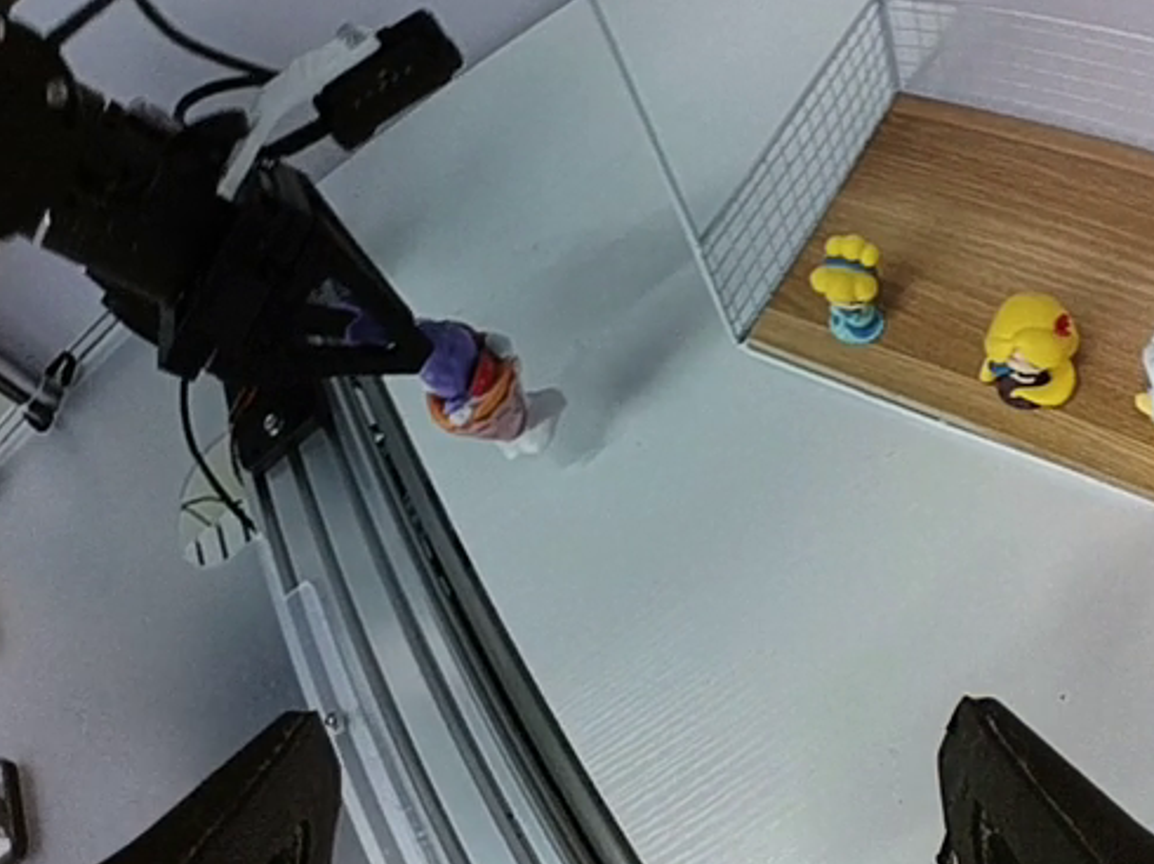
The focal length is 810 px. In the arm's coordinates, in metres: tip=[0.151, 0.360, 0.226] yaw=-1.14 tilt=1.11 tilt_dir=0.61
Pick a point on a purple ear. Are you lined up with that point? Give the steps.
Purple ear: at (455, 347)
Spot straight below the gripper: (847, 811)
Gap right in the image ≈ -0.125 m
Gap up in the image ≈ 0.183 m
Image right, in the arm's axes = (cos(yaw), sin(yaw)) = (cos(-1.14), sin(-1.14)) = (0.418, -0.909)
Image up, in the arm's axes = (-sin(yaw), cos(yaw)) = (0.909, 0.418)
Move = gap right × image right + gap up × image up = -0.125 × (0.418, -0.909) + 0.183 × (0.909, 0.418) = (0.114, 0.190) m
Goal = tip + move = (0.151, 0.360) + (0.114, 0.190) = (0.265, 0.550) m
Distance to move = √(0.114² + 0.190²) = 0.222 m
Lined up (within 0.02 m)? 0.222 ≥ 0.02, so no
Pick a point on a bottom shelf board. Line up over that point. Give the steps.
Bottom shelf board: at (983, 208)
Spot straight below the gripper: (847, 811)
Gap right in the image ≈ 0.113 m
Gap up in the image ≈ 0.269 m
Image right, in the arm's axes = (cos(yaw), sin(yaw)) = (cos(-1.14), sin(-1.14)) = (0.418, -0.909)
Image up, in the arm's axes = (-sin(yaw), cos(yaw)) = (0.909, 0.418)
Move = gap right × image right + gap up × image up = 0.113 × (0.418, -0.909) + 0.269 × (0.909, 0.418) = (0.292, 0.010) m
Goal = tip + move = (0.151, 0.360) + (0.292, 0.010) = (0.443, 0.370) m
Distance to move = √(0.292² + 0.010²) = 0.292 m
Already lined up (within 0.02 m)? 0.292 ≥ 0.02, so no
